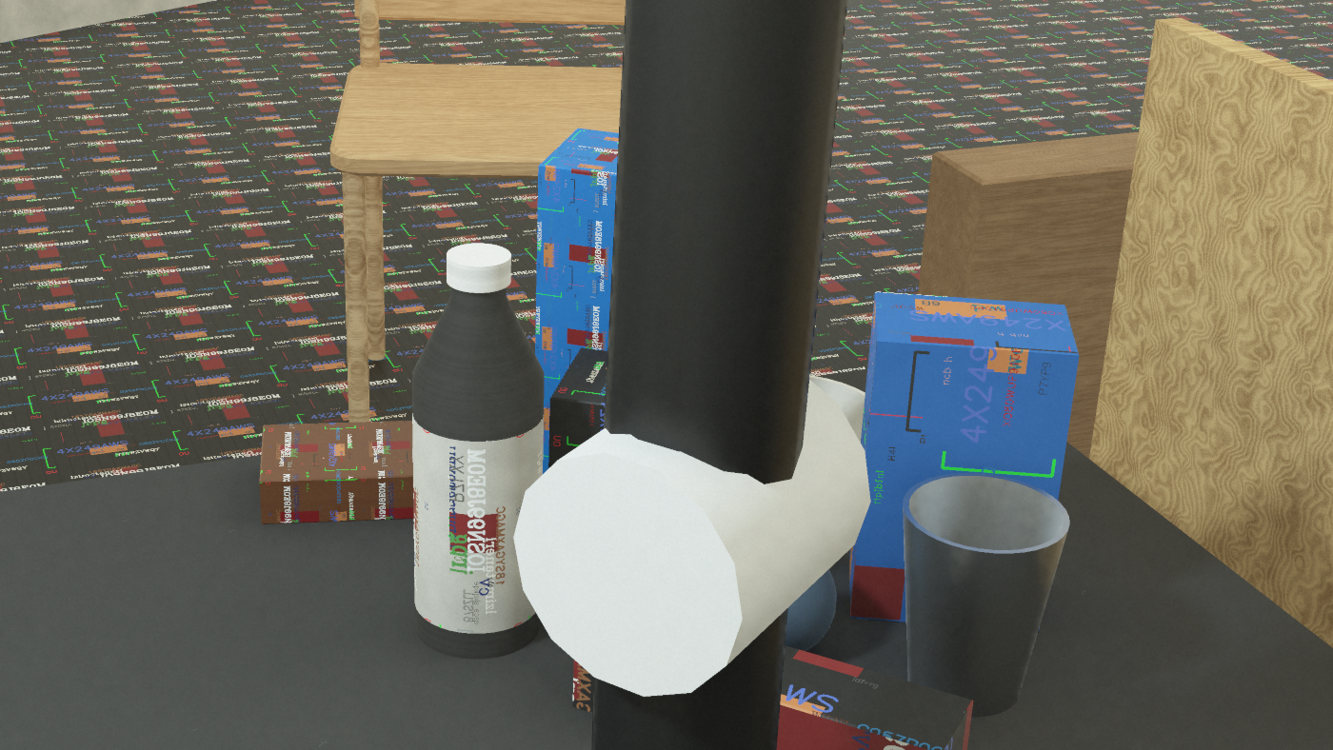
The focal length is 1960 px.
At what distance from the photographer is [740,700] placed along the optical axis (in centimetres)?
71.2

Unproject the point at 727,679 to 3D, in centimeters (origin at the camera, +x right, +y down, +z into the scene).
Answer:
(2.2, 11.0, 70.6)

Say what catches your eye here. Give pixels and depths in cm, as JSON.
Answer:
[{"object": "box", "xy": [954, 415], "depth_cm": 96.2}]

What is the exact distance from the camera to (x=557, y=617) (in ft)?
2.291

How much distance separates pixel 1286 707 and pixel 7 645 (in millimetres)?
628

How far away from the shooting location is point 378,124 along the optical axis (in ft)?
8.432

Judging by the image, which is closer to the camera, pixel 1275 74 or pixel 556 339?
pixel 556 339

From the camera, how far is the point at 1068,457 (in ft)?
3.922

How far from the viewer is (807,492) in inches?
27.25

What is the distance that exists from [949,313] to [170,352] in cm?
219.8

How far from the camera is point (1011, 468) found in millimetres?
972

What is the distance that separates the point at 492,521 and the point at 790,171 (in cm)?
35.9

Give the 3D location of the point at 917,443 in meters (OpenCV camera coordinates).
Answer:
(0.124, 0.034, 0.970)

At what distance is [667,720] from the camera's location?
71.1 cm

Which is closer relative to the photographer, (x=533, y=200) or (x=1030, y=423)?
(x=1030, y=423)

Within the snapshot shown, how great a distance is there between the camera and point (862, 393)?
1.200m

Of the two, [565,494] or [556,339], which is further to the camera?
[556,339]

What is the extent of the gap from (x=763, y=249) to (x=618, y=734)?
202 millimetres
